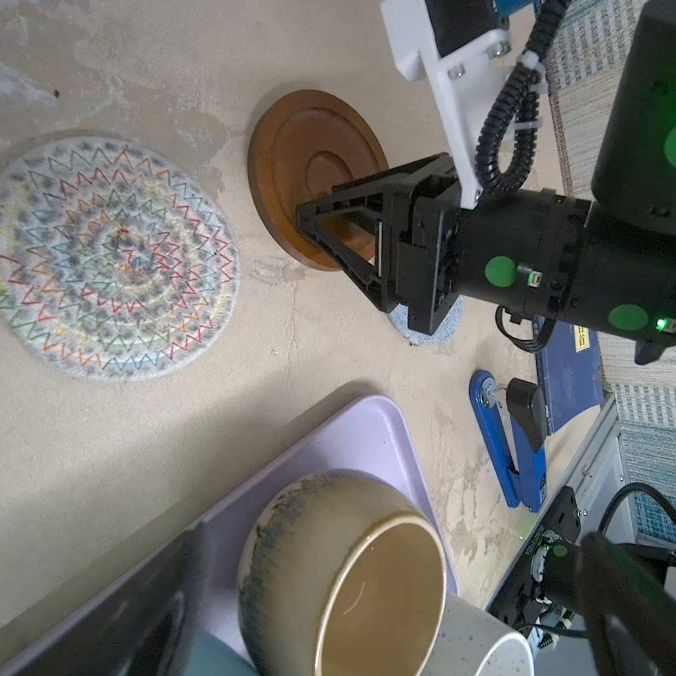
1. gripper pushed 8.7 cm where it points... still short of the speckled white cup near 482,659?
no
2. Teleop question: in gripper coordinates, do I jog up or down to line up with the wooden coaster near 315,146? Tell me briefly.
You'd move up.
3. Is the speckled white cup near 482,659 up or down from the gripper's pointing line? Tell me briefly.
The gripper should go down.
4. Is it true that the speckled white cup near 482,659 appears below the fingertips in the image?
Yes.
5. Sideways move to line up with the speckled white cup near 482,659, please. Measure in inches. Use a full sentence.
The lateral offset of the speckled white cup near 482,659 from the gripper fingertips is 1.9 in right.
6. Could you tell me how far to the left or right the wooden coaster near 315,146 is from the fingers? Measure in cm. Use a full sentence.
Measured sideways from the fingers, the position of the wooden coaster near 315,146 is 5.1 cm left.
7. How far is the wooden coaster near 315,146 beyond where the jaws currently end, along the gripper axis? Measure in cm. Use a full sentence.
The approach-axis offset between the TCP and the wooden coaster near 315,146 is 20.7 cm.
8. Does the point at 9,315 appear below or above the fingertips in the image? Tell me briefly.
The point at 9,315 appears above the fingertips in the image.
